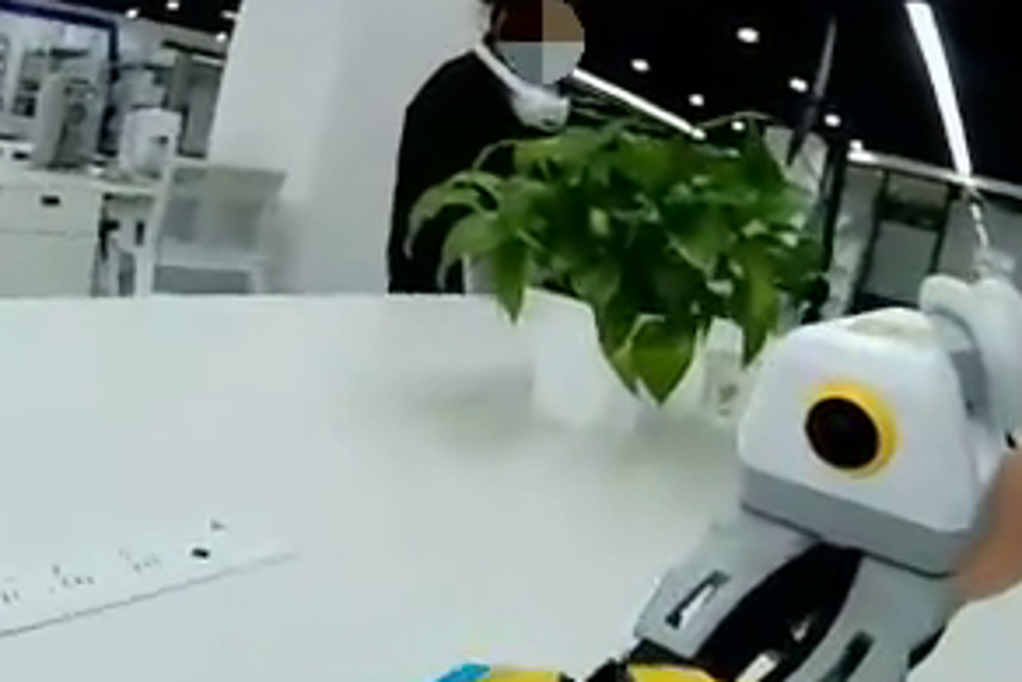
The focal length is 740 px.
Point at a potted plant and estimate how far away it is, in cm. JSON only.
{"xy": [649, 246], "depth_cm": 63.4}
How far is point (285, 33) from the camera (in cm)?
301.4
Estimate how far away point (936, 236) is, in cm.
495.9
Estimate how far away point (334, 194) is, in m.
2.975
